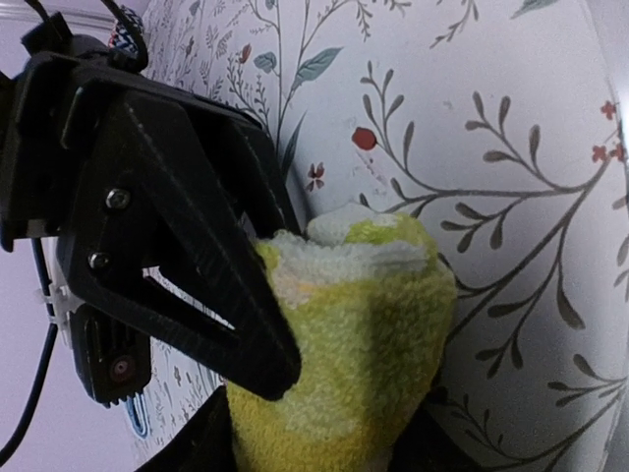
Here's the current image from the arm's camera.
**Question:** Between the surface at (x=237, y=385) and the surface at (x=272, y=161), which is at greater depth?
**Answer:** The surface at (x=272, y=161)

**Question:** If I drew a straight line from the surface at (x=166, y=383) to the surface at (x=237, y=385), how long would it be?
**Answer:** 25.5 cm

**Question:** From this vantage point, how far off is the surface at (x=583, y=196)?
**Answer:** 5.8 cm

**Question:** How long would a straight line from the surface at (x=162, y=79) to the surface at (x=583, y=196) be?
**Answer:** 35.6 cm

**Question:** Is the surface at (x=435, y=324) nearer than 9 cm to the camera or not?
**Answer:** Yes

